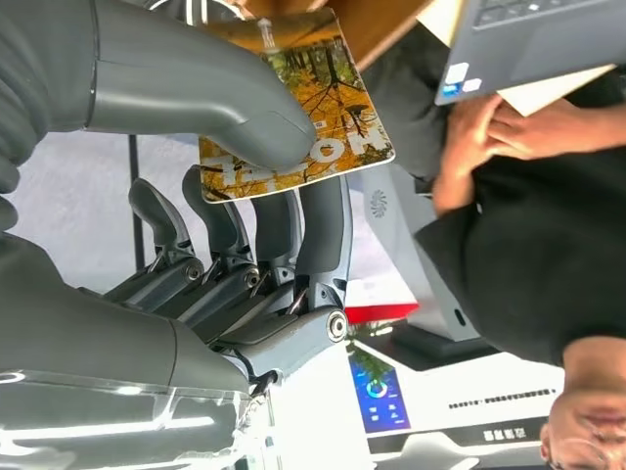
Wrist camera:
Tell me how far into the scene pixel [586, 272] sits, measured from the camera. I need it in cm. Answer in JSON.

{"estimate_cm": 55.4}

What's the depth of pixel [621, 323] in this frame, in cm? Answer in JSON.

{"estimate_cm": 53.7}

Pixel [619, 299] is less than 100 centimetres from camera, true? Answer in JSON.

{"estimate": true}

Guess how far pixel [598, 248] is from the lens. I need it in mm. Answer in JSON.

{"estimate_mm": 547}

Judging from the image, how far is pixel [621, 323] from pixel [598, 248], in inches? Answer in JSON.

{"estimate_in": 3.9}

